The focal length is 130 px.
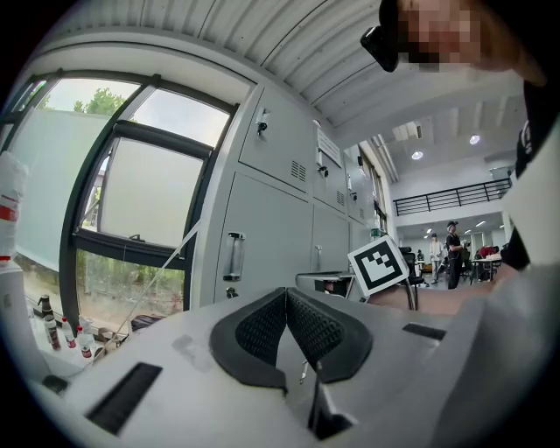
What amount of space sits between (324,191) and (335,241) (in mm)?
218

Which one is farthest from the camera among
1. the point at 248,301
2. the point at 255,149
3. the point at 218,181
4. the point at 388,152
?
the point at 388,152

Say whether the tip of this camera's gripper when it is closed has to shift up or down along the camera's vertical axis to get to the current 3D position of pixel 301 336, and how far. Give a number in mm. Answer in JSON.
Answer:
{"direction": "down", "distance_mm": 31}

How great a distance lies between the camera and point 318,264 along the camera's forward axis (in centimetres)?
44.5

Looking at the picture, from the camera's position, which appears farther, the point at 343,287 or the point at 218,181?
the point at 218,181

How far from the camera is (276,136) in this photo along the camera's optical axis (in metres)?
0.401

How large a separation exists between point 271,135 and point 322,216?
13.45 inches

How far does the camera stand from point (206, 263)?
0.240 m

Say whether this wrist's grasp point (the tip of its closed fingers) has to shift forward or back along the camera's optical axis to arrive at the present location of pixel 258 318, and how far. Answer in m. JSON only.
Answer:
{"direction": "back", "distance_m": 0.039}

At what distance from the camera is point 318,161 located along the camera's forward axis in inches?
20.75

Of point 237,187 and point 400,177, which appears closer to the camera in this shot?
point 237,187

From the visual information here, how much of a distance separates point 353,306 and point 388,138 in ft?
19.243

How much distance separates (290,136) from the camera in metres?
0.445

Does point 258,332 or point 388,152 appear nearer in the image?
point 258,332

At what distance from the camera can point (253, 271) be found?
299 millimetres

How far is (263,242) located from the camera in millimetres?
327

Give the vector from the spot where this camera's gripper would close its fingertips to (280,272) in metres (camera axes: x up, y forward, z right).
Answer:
(-0.080, 0.236, -0.012)

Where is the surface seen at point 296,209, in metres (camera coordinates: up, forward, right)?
(0.044, 0.411, 0.044)

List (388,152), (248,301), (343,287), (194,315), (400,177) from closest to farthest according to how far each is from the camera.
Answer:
(194,315) → (248,301) → (343,287) → (388,152) → (400,177)

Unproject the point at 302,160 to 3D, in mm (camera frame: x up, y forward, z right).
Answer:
(236, 465, 76)

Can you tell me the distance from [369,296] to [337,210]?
0.475 m

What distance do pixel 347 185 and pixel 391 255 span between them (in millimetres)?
644

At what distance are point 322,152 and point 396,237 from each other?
635.6 centimetres

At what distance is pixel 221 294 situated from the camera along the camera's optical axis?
0.247 m

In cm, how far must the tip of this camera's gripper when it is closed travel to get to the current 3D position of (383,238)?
14.3

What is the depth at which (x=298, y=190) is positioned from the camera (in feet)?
1.413

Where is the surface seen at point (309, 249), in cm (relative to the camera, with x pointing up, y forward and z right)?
(-8.7, 42.5, 9.0)
